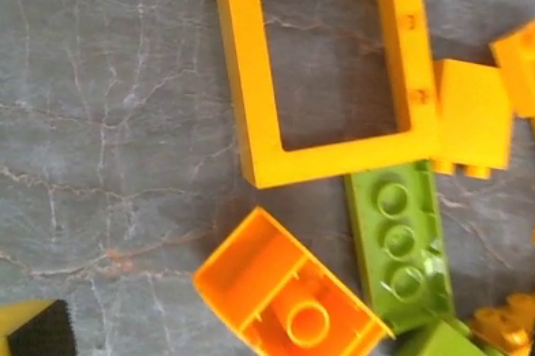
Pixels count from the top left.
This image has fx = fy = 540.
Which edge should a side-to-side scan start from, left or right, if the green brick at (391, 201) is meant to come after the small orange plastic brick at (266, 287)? left
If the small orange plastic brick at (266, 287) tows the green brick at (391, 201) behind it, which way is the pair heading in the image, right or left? left
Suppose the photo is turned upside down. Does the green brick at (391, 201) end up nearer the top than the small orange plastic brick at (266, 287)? no
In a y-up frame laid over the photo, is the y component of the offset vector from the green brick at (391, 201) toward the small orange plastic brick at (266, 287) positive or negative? negative
